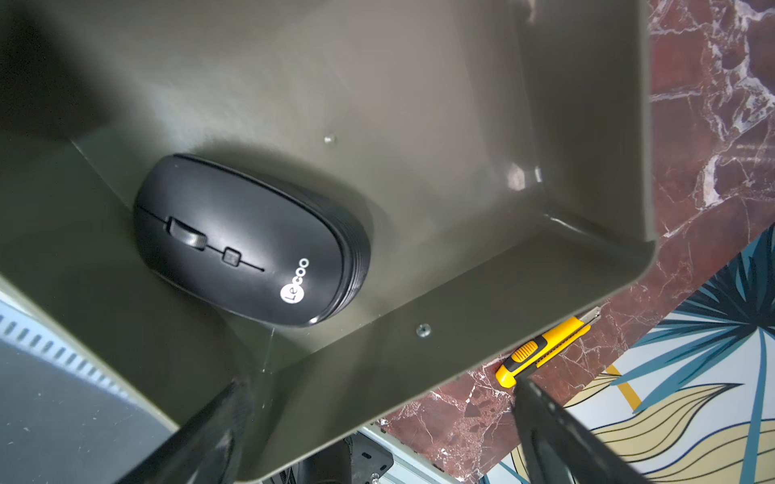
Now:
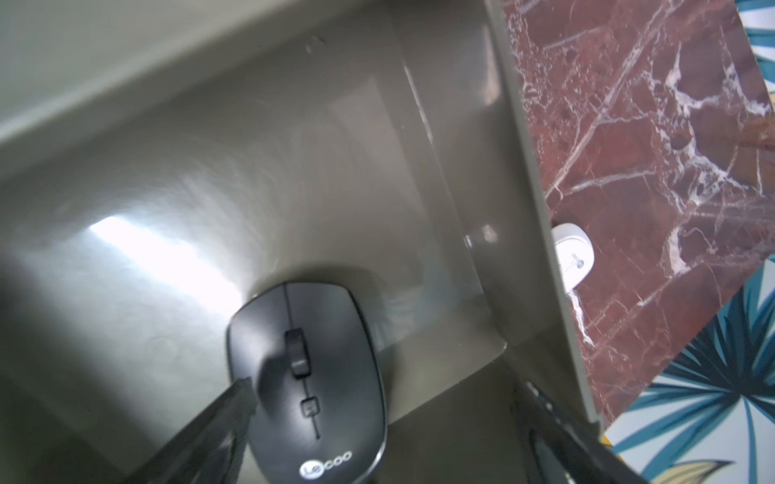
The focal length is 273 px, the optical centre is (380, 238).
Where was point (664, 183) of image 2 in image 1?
[709, 106]
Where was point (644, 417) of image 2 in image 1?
[656, 349]
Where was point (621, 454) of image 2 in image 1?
[629, 382]
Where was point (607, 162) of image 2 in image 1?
[651, 80]
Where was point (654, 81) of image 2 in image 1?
out of view
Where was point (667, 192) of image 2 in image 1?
[711, 117]
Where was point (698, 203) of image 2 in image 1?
[741, 131]
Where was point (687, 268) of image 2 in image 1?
[719, 200]
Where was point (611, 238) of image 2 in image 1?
hidden
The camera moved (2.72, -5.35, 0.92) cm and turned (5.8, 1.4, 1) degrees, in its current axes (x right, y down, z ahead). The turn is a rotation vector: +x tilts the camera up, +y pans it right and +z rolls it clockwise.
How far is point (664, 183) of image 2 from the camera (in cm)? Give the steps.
Match in image 1: (709, 106)
Lens distortion: small, but non-square pixels can throw off triangulation
Depth ≈ 32.7 cm
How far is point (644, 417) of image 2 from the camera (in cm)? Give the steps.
Match in image 1: (656, 349)
Lens distortion: small, but non-square pixels can throw off triangulation
Depth ≈ 41.3 cm
